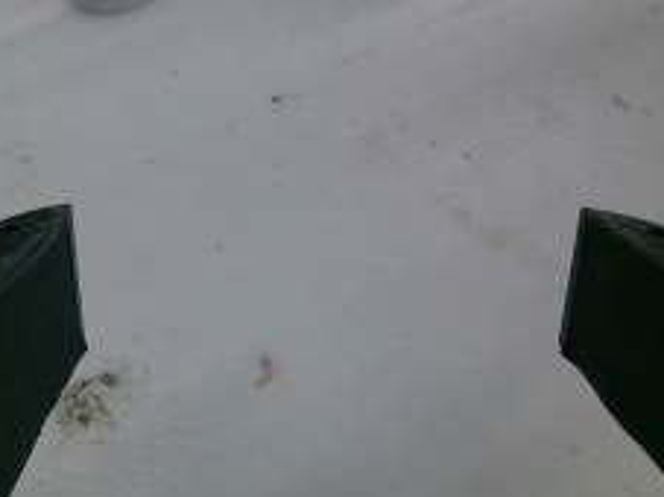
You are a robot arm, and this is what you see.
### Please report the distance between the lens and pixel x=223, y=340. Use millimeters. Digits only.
203

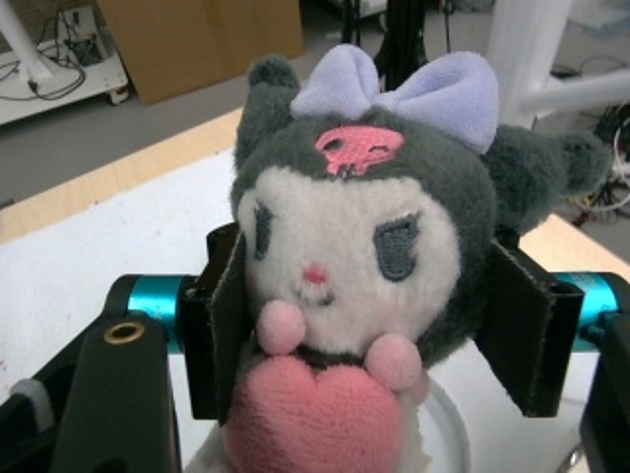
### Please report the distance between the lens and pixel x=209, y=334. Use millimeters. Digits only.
69

